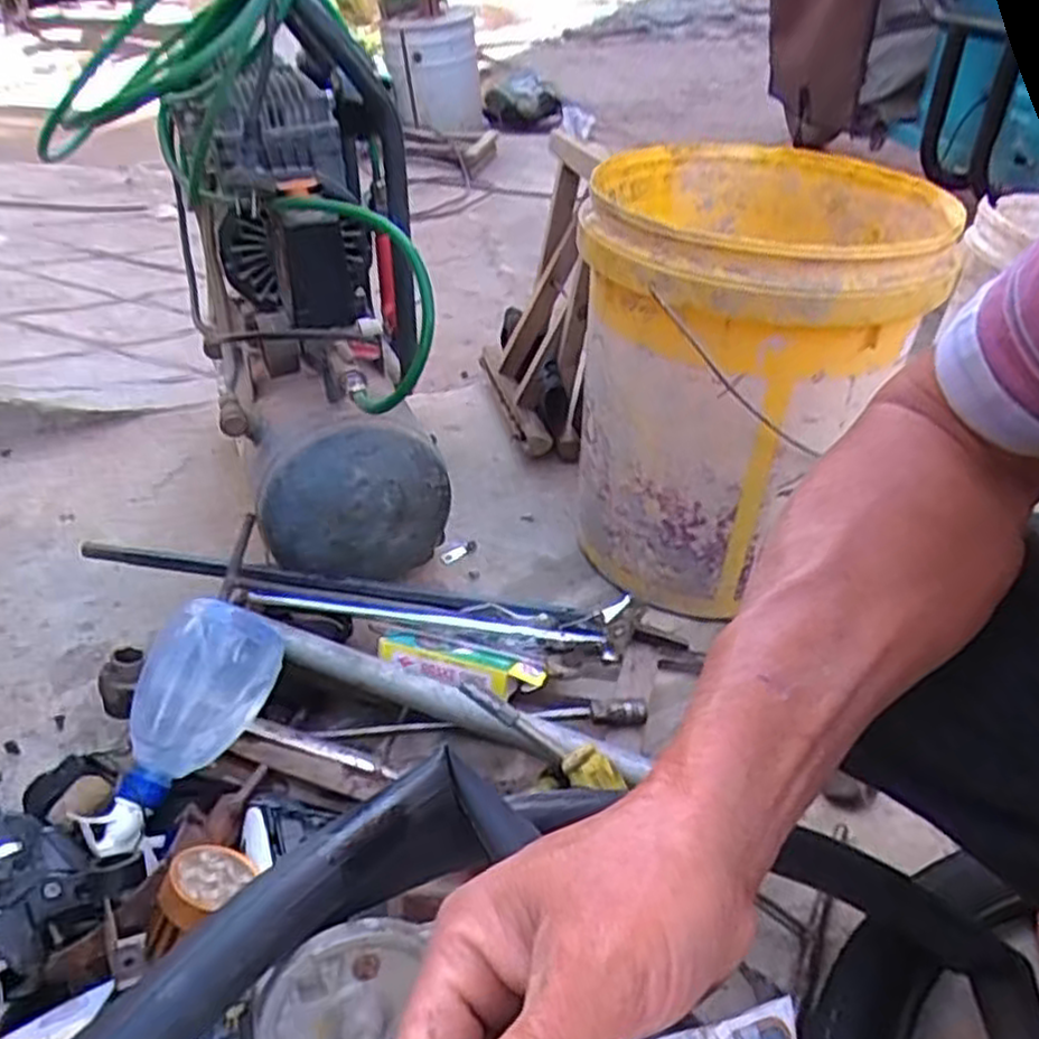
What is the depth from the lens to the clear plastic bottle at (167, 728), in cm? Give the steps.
Edges: (254, 612), (92, 855)
True span across the view ≈ 20.6 cm
Span in pixels = √((254 - 92)² + (855 - 612)²) = 292 px
Focal length ≈ 840 px
Distance from the camera = focal length × true span / span in pixels = 840 × 20.6 / 292 = 59.3 cm
